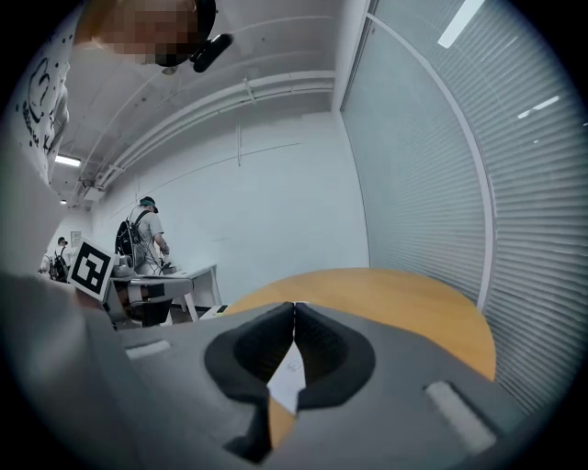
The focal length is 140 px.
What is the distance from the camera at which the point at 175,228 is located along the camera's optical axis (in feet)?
6.102

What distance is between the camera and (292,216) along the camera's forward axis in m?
1.694

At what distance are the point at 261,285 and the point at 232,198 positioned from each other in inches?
48.32

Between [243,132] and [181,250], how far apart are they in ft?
6.778

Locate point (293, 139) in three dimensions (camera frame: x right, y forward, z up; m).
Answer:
(-0.002, 1.669, 1.334)

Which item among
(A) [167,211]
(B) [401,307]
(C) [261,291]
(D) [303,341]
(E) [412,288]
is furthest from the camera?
(A) [167,211]

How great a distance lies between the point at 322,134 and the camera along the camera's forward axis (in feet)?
5.321

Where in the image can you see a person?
(141,233)

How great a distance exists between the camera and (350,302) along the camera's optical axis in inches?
20.36

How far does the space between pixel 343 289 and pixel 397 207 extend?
2.219 ft

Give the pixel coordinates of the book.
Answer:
(287,376)

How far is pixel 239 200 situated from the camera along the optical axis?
1.750 m

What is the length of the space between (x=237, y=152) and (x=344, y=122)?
1475 millimetres

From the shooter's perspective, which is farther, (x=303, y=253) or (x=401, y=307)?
(x=303, y=253)

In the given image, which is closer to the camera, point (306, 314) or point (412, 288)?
point (306, 314)

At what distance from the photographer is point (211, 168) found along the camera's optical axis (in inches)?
69.53

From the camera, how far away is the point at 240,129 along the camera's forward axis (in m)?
1.719

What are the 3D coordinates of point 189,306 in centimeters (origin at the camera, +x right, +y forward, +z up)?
(-116.7, 124.7, -78.4)

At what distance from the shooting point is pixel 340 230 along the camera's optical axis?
162.2cm
